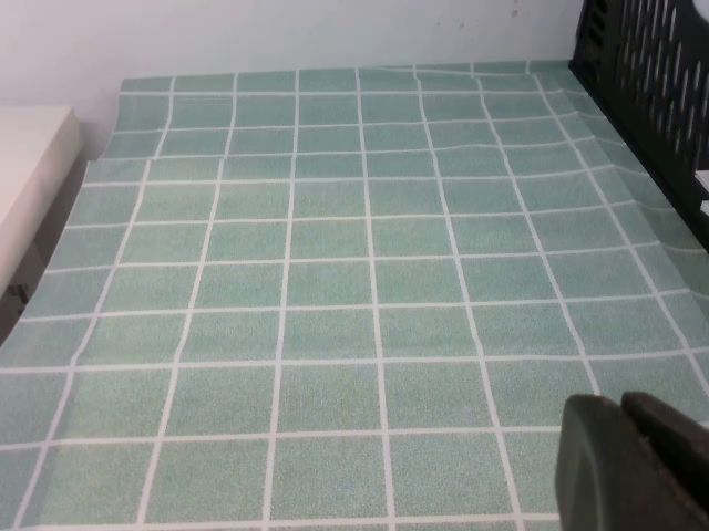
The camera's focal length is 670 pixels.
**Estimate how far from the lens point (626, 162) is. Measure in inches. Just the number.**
18.4

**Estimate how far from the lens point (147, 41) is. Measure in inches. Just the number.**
21.3

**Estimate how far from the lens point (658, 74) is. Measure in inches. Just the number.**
17.5

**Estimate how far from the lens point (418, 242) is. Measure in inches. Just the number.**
15.7

